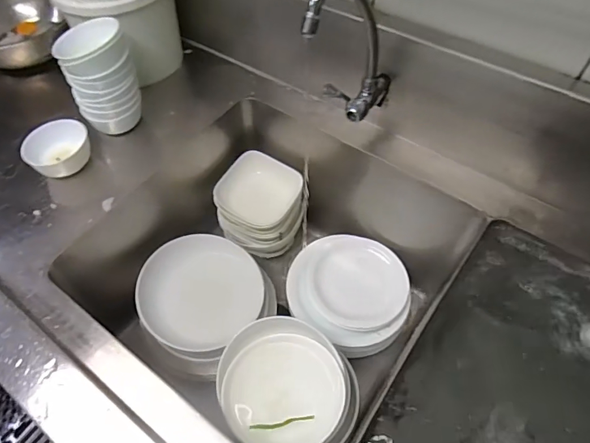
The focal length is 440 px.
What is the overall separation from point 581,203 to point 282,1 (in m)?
0.58

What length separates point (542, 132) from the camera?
651 mm

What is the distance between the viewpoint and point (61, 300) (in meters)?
0.59

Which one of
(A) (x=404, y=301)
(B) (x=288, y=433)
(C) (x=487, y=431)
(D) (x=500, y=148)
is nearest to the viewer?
(C) (x=487, y=431)

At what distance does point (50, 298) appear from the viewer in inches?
23.24

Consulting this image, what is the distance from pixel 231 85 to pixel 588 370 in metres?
0.75

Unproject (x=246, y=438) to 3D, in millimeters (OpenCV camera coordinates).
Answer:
(-69, 309, 624)

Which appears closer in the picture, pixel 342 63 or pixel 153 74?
pixel 342 63

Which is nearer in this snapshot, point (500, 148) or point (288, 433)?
point (288, 433)

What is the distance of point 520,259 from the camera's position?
2.237ft

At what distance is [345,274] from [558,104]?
1.414 feet

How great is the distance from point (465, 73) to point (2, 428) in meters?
1.52

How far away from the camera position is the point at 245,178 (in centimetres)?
86.4

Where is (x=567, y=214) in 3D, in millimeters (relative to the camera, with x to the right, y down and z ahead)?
(401, -10, 686)

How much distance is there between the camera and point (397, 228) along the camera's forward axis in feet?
2.84

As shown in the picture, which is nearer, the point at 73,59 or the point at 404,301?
the point at 73,59

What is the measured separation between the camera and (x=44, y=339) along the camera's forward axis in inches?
21.17

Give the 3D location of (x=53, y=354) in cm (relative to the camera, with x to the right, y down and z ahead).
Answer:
(-30.2, 16.7, 52.4)

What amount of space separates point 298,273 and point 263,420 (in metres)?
0.30

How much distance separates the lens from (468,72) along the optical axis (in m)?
0.68

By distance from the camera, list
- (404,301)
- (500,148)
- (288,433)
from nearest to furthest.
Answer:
(288,433) < (500,148) < (404,301)

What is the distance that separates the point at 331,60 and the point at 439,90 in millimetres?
187

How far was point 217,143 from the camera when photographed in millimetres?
852
